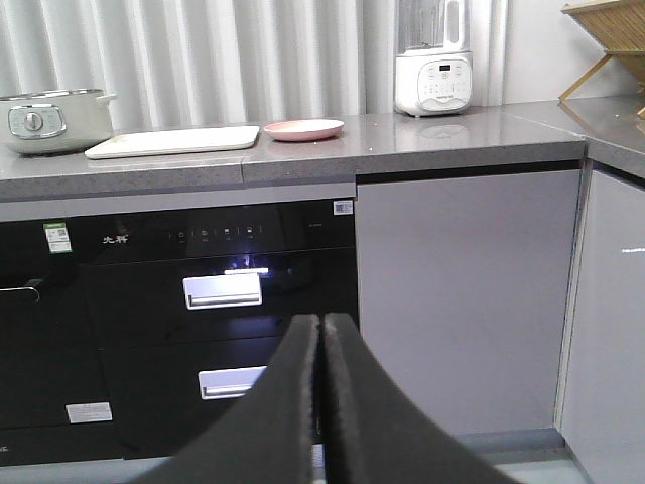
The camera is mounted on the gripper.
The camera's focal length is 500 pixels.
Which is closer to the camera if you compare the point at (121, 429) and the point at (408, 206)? the point at (408, 206)
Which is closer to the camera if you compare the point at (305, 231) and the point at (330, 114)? the point at (305, 231)
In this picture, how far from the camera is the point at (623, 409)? 0.972 m
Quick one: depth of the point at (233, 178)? 0.988 m
